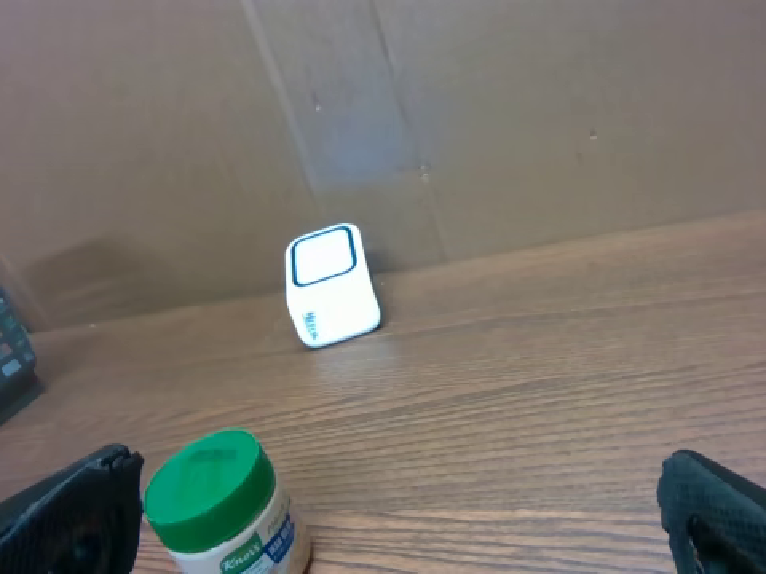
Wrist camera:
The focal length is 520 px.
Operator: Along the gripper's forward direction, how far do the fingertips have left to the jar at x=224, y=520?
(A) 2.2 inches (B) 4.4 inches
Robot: (B)
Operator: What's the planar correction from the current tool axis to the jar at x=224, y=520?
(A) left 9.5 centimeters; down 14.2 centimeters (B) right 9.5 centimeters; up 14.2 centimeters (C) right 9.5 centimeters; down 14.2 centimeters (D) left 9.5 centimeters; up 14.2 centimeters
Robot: (A)
